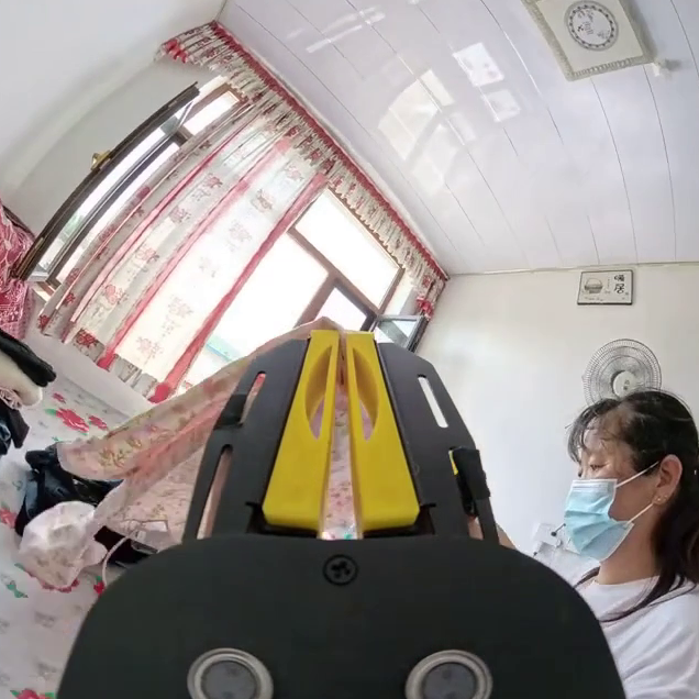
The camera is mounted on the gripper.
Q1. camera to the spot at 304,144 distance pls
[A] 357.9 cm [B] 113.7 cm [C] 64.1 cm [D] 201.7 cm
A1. D

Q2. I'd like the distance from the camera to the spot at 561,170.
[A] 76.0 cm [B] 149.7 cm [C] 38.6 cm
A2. B

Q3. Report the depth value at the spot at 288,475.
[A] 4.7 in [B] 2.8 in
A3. B

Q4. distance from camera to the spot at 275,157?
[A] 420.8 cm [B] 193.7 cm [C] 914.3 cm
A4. B

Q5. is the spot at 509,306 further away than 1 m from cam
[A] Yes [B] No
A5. A

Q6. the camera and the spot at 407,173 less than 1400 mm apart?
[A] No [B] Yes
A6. A

